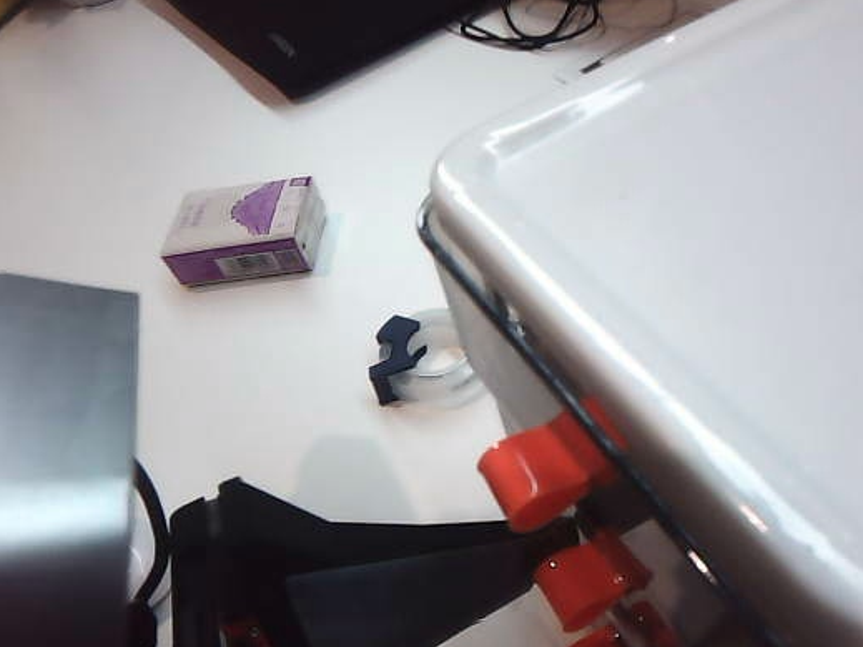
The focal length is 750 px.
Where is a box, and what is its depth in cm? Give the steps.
Pixel: (251, 228)
Endpoints: (165, 243), (325, 221)
Apparent size = √((325 − 165)² + (243 − 221)²) = 162 px
Physical size ≈ 8.3 cm
Depth = focal length × physical size / apparent size = 750 × 8.3 / 162 = 38.4 cm
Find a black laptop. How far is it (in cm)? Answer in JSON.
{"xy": [303, 37], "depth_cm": 54.0}
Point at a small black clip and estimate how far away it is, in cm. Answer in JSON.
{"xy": [399, 328], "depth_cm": 33.6}
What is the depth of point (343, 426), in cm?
32.9
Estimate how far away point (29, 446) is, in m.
0.078
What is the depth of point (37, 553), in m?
0.075
